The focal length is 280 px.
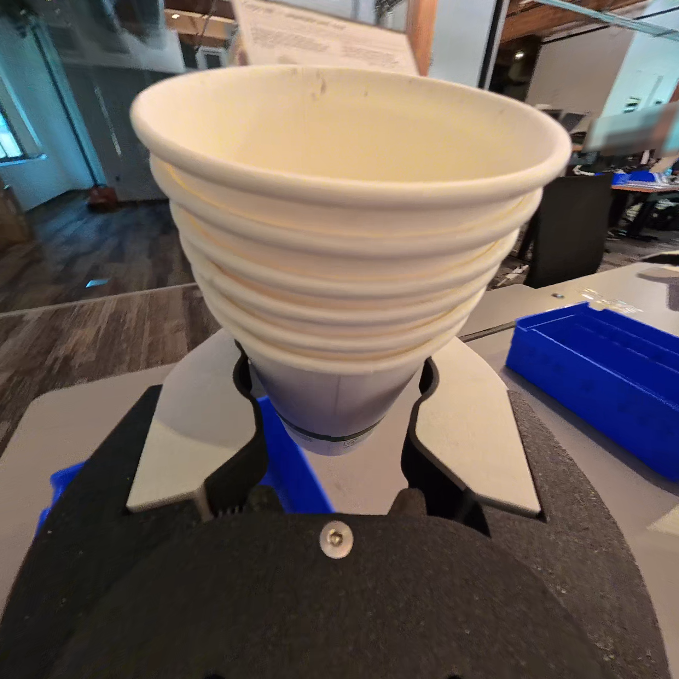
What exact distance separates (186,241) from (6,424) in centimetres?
196.1

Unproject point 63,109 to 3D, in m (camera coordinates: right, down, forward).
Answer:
(-4.297, -3.581, 4.441)

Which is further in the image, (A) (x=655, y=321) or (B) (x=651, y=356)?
(A) (x=655, y=321)

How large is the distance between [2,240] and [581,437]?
5654mm

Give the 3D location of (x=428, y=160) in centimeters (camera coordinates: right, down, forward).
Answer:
(3.0, -6.1, 9.7)

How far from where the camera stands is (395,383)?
0.091 meters

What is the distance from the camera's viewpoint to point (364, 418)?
0.106m

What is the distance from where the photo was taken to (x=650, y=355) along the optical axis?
20.05 inches

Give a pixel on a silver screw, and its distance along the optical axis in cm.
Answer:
(336, 539), 5.2 cm

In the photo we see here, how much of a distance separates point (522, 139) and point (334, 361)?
0.072 meters

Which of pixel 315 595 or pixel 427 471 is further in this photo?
pixel 427 471

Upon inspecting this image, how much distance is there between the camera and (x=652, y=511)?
0.347m

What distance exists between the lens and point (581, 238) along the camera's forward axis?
1.236m

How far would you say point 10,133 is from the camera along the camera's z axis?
13.813ft

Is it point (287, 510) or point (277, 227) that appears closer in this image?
point (277, 227)

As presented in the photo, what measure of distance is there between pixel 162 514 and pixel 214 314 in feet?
0.151

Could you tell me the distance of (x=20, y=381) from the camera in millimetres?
1530

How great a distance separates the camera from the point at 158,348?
70.33 inches
